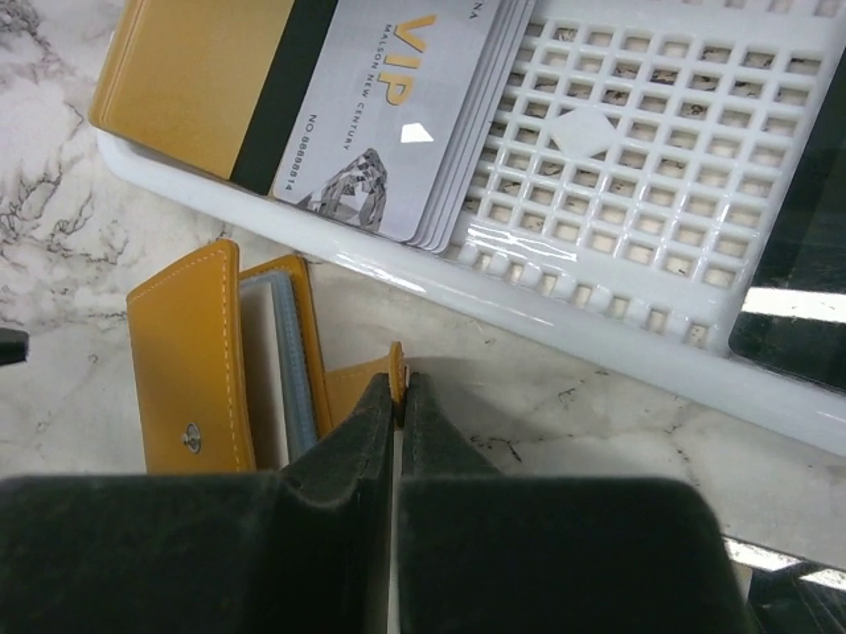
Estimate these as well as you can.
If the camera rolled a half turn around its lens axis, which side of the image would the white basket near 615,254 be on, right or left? left
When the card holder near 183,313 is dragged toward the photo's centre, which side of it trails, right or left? left
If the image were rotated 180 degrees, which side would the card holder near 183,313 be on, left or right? right
